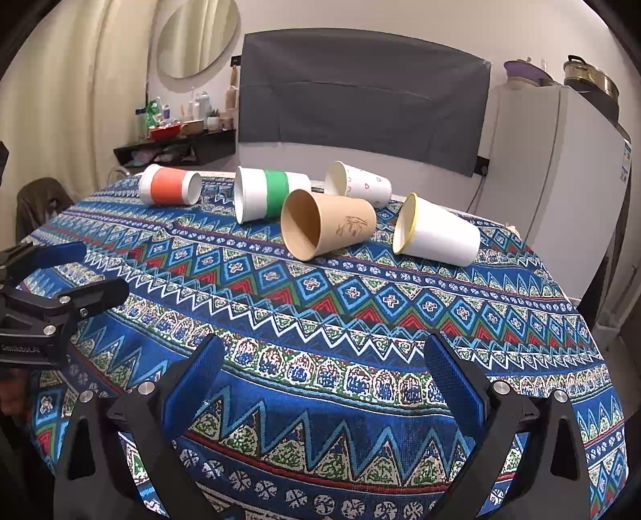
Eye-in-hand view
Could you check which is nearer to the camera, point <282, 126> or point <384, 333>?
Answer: point <384, 333>
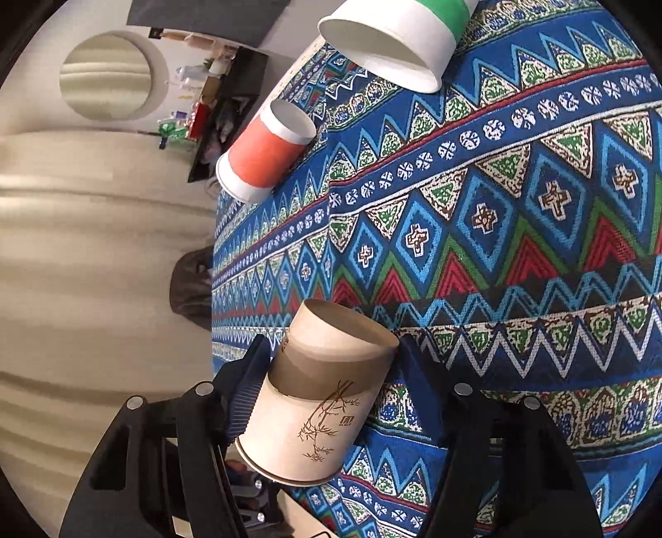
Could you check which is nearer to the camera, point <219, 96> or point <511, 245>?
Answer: point <511, 245>
